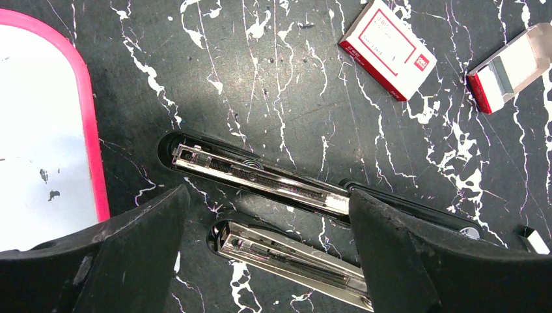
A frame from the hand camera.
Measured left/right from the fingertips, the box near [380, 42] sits 8 centimeters to the right.
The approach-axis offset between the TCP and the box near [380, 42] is 11 centimeters.
